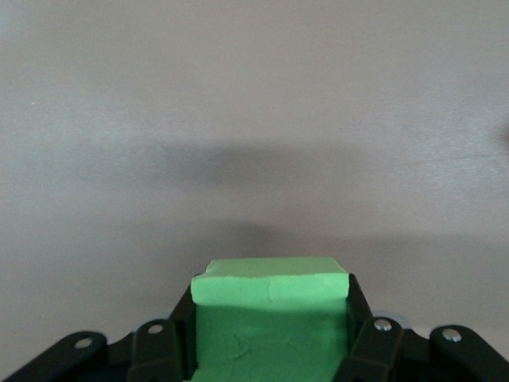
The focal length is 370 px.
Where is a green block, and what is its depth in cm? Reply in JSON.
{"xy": [272, 315], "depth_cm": 12.9}
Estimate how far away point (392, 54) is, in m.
0.26
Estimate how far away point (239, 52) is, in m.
0.27
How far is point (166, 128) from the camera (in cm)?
28.1
